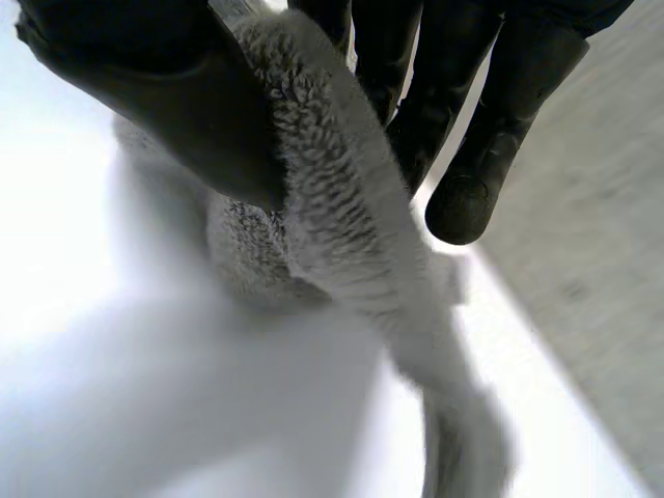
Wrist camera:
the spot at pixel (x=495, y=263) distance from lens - 0.578 m
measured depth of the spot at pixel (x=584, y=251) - 0.506 m
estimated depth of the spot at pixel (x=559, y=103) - 0.520 m
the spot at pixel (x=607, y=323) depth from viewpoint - 0.492 m
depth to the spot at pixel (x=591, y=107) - 0.497 m
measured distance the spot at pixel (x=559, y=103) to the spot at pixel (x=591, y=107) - 0.038 m
